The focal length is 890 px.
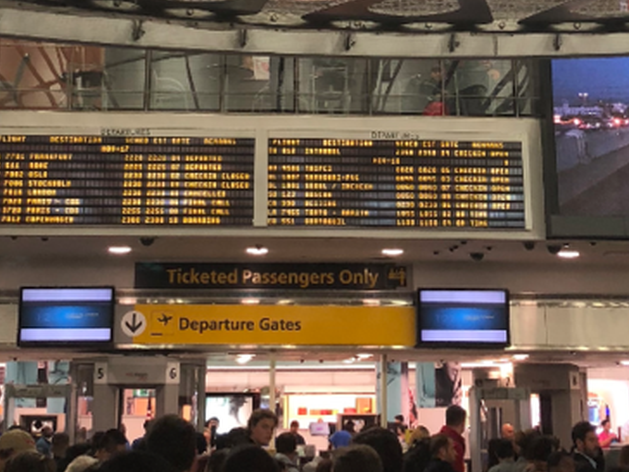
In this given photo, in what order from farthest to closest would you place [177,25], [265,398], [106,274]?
[265,398] > [106,274] > [177,25]

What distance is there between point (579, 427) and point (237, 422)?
257 inches

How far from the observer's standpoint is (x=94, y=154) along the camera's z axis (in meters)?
8.68

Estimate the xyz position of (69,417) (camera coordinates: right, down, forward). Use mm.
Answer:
(-2991, 2219, 10649)

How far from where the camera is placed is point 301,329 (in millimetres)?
10121

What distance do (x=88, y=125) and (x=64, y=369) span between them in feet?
13.0

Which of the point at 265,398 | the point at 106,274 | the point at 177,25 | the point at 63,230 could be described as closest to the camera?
the point at 177,25

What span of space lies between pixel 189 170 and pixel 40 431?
4.65 m

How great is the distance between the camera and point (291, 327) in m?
10.1

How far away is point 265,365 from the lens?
13651mm

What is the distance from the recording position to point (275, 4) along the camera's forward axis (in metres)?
3.66

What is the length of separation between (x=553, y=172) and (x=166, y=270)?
14.7 feet

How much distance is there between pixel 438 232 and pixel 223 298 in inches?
111

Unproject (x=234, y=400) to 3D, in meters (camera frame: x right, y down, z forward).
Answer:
(-1.17, 2.40, 12.81)

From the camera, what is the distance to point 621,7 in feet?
11.8

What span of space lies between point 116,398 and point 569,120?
5.96 meters

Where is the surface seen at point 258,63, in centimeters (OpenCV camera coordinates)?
(-59, -180, 942)

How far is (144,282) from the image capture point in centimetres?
1032

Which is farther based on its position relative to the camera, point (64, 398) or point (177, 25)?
point (64, 398)

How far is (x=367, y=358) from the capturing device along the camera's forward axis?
11557 millimetres

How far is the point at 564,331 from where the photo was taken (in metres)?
10.7

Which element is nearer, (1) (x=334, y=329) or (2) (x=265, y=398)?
(1) (x=334, y=329)

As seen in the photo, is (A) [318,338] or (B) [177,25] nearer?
(B) [177,25]
